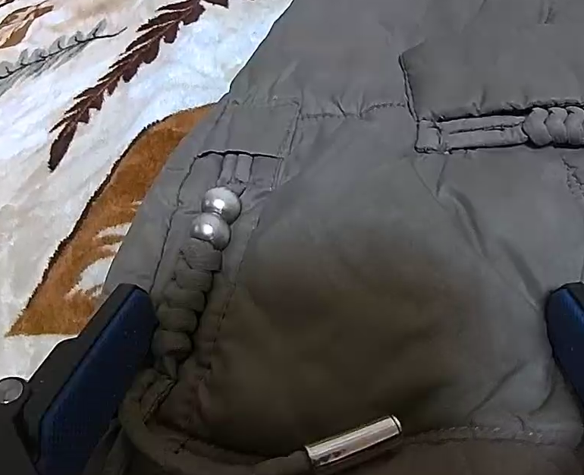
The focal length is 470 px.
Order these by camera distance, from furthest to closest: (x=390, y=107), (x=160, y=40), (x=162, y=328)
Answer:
(x=160, y=40)
(x=390, y=107)
(x=162, y=328)

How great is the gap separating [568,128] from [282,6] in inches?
7.30

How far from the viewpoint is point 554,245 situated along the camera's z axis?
100 millimetres

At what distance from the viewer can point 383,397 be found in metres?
0.095

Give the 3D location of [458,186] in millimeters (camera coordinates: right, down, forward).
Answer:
(43, -13, 114)

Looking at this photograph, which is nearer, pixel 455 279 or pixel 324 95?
pixel 455 279

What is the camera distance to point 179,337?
0.115m

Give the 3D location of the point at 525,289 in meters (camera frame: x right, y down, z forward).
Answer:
(0.052, 0.013, 0.096)

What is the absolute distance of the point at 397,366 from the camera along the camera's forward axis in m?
0.095

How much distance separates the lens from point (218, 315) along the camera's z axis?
4.62 inches

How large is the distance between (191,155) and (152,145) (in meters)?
0.046

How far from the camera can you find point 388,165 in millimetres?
123

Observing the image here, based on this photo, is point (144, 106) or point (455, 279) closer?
point (455, 279)

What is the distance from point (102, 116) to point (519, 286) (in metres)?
0.207

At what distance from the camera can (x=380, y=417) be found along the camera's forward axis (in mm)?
93

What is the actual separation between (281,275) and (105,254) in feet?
0.254

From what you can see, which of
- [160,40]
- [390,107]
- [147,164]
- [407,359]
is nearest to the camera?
[407,359]

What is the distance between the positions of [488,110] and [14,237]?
0.197m

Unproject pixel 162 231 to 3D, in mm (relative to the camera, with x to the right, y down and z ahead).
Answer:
(-38, -1, 133)

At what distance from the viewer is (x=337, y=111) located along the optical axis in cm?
14.2

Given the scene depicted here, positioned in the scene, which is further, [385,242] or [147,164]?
[147,164]

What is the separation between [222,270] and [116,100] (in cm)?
14.9

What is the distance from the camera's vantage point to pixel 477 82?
0.134 m
